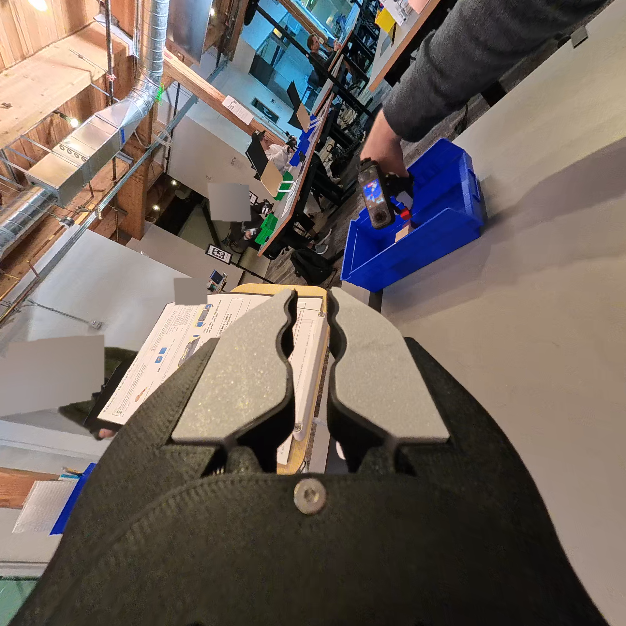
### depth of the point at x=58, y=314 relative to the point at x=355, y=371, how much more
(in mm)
roughly 3527 millimeters

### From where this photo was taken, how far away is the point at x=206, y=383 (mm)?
roughly 76 millimeters

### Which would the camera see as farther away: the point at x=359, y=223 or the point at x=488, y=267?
the point at x=359, y=223

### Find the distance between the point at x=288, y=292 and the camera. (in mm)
roughly 120 millimeters

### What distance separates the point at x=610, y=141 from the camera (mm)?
roughly 356 millimeters

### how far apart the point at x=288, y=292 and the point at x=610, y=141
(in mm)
roughly 526 millimeters

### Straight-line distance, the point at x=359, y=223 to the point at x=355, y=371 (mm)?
roughly 712 millimeters

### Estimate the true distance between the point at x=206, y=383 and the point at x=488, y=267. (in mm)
roughly 487 millimeters

